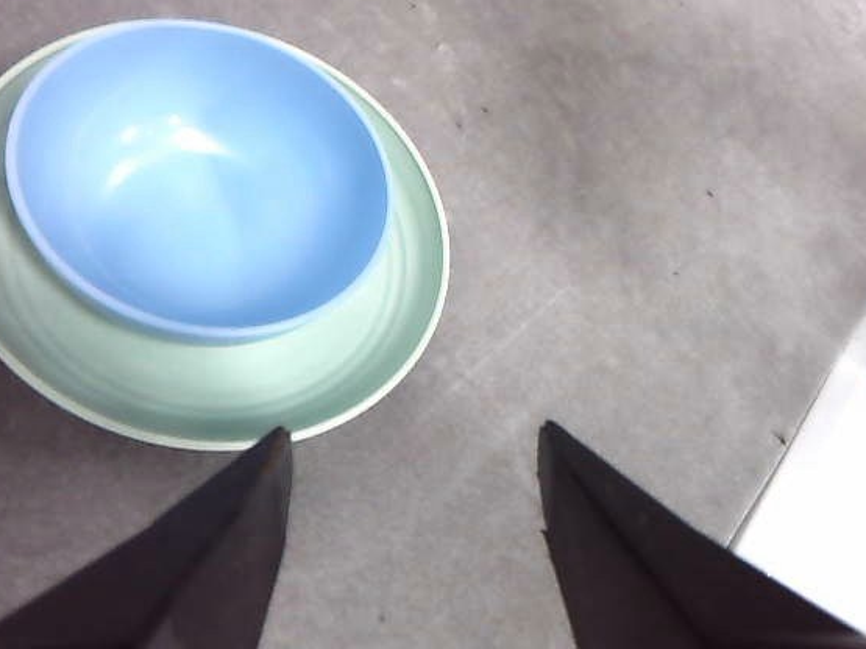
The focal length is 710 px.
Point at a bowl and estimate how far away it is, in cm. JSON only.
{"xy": [198, 177], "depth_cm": 32.1}
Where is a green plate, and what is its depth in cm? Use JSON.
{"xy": [150, 387], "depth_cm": 26.6}
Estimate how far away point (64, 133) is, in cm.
28.3
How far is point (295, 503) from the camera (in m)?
0.278
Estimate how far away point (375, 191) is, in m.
0.318
